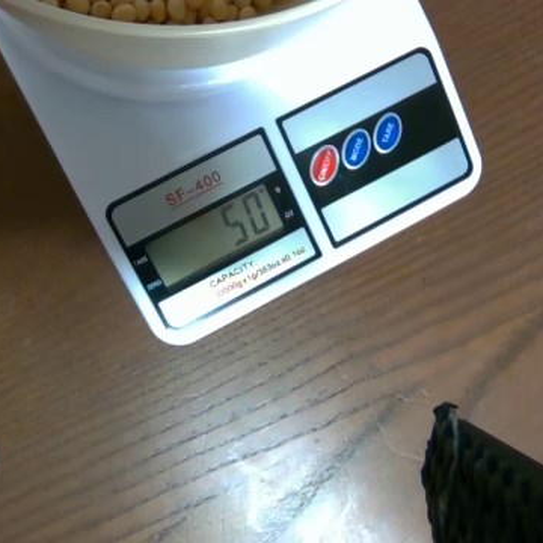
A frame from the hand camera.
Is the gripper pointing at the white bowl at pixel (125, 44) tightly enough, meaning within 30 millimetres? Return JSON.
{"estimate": false}
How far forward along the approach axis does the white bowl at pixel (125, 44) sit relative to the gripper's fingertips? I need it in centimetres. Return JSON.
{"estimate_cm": 4.4}
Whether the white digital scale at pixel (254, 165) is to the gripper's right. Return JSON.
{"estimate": true}
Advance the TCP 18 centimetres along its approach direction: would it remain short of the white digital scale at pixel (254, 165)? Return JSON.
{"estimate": false}
